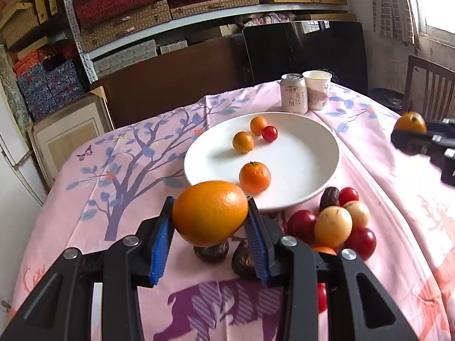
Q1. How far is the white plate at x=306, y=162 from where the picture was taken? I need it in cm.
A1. About 31.1 cm.

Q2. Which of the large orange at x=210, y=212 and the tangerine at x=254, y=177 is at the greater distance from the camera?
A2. The tangerine.

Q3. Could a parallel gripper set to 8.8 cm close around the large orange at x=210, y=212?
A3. yes

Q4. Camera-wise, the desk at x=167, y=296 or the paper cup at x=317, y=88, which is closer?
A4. The desk is closest.

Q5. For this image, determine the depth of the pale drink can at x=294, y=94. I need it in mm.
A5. Close to 415 mm.

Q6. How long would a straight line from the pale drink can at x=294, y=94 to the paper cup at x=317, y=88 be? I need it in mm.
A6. Around 63 mm.

